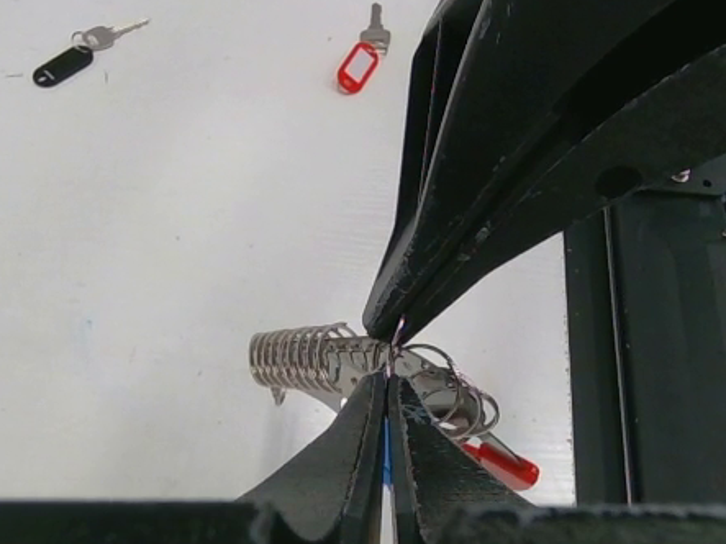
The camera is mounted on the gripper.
Prompt: Along the viewing direction, how far away is point (543, 485) in inches? Leave out the unit.
Response: 13.9

Prompt: Point (553, 97) or point (118, 361): which one is nearer the camera?
Response: point (553, 97)

Prompt: How far from the camera would you say point (625, 272) is in inches? Leave out the unit.
Response: 16.6

